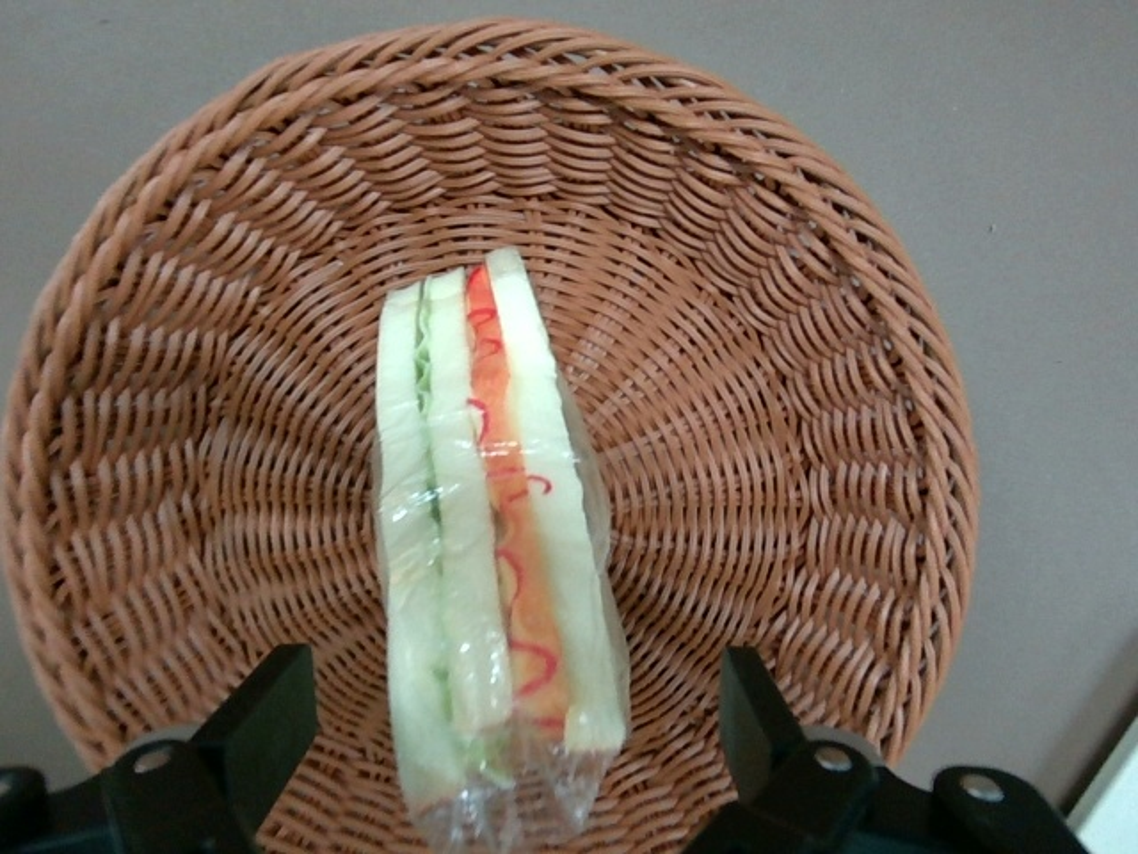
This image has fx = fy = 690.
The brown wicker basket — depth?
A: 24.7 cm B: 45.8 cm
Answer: A
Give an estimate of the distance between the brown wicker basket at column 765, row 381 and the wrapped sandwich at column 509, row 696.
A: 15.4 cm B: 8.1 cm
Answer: A
